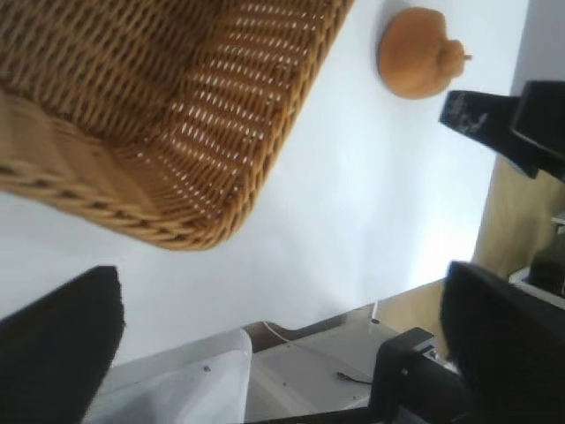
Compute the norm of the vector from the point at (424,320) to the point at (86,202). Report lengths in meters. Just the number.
2.444
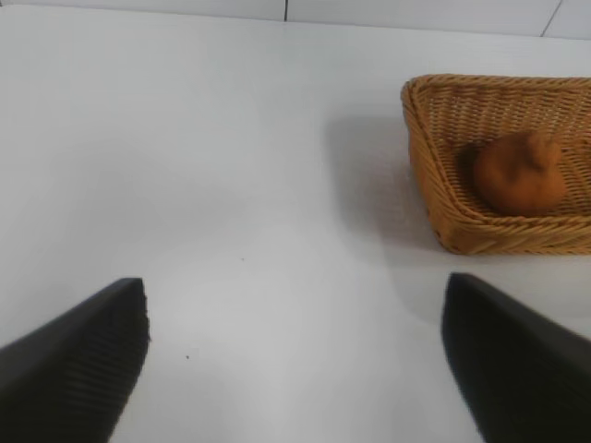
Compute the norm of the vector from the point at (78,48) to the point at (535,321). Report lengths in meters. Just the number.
0.632
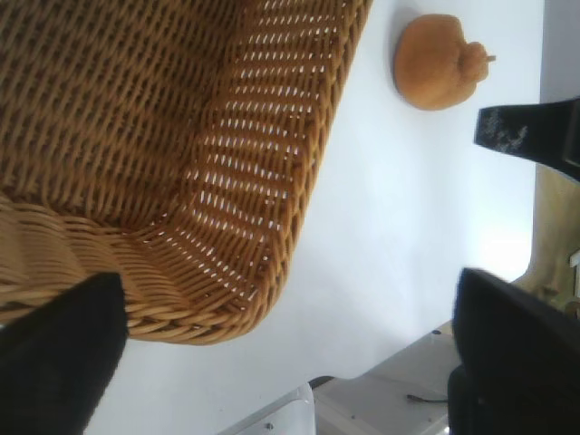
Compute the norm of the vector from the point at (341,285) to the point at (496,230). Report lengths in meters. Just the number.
0.282
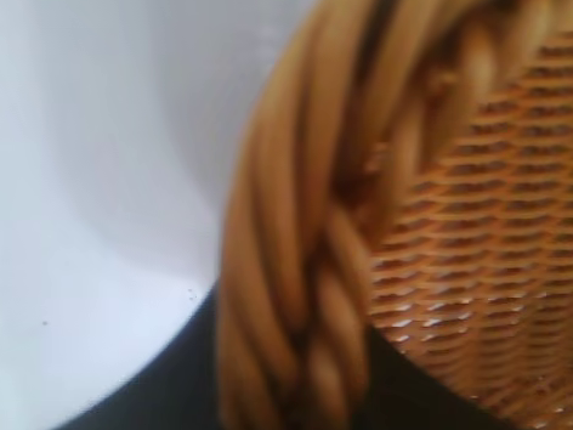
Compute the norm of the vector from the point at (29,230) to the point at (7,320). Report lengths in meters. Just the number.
0.032
